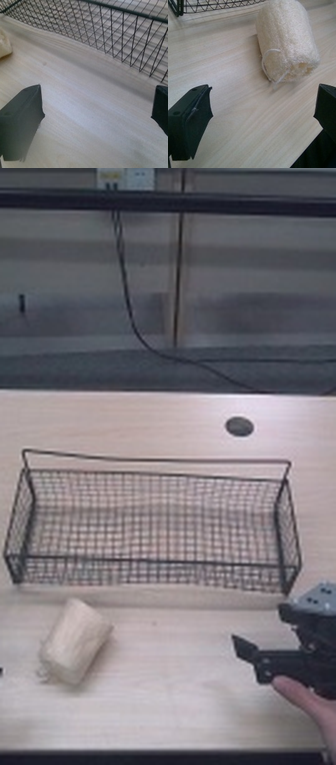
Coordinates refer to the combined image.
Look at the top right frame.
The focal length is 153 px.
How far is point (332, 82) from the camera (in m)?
0.238
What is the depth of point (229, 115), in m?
0.155
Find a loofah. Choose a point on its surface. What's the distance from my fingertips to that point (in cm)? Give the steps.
Where the fingertips would meet: at (261, 94), depth ≈ 11.4 cm
Loofah: at (287, 38), depth ≈ 15.2 cm
Ahead = object depth − fingertip depth = 15.2 − 11.4 = 3.8 cm
Right of the fingertips ≈ 2.9 cm
Down from the fingertips ≈ -5.3 cm
Total distance = √(ahead² + right² + down²) = √(3.8² + 2.9² + (-5.3)²) = 7.1 cm
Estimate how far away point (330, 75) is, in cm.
24.3
